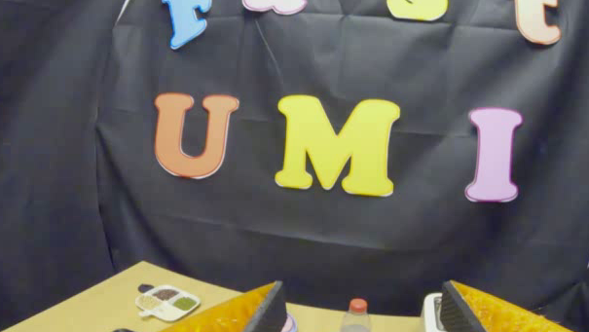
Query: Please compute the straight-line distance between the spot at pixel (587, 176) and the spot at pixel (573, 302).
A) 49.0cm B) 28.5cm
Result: A
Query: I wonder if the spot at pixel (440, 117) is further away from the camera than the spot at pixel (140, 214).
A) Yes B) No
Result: B
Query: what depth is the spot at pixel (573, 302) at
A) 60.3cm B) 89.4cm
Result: A
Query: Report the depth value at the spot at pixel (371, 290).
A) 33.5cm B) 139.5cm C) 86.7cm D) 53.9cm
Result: C
